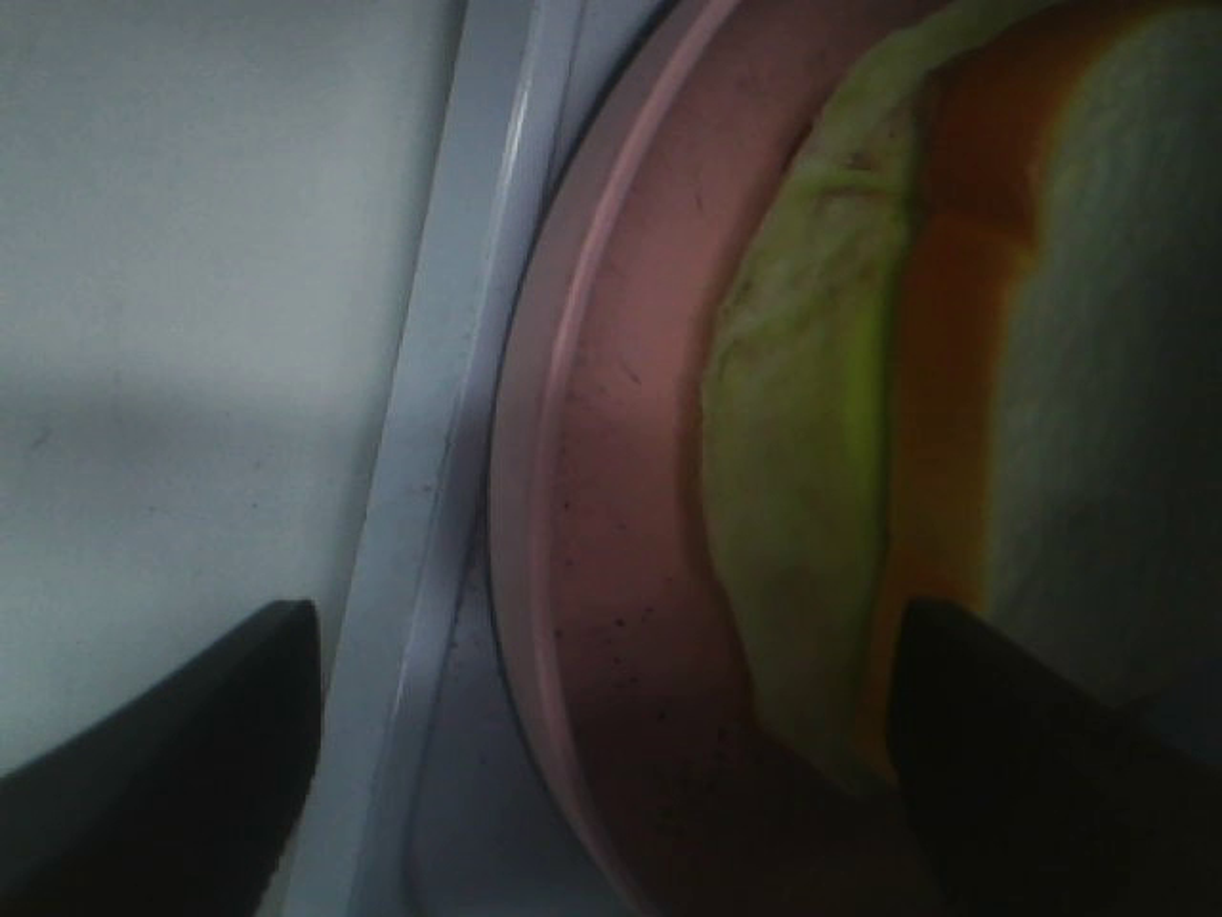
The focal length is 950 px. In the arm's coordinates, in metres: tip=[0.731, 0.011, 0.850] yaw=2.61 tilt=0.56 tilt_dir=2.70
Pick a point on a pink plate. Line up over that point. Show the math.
Pink plate: pixel (701, 820)
Going straight down, the gripper lands at: (516, 587)
Error right in the image ≈ 0.040 m
Error up in the image ≈ -0.060 m
Image right, in the arm's axes = (cos(yaw), sin(yaw)) = (cos(2.61), sin(2.61)) = (-0.862, 0.507)
Image up, in the arm's axes = (-sin(yaw), cos(yaw)) = (-0.507, -0.862)
Move = error right · image right + error up · image up = 0.040 · (-0.862, 0.507) + (-0.060) · (-0.507, -0.862) = (-0.004, 0.072) m
Target = tip + move = (0.731, 0.011) + (-0.004, 0.072) = (0.727, 0.083) m
Length of the move = √((-0.004)² + 0.072²) = 0.072 m
Lined up to begin with (within 0.02 m)? 0.072 ≥ 0.02, so no
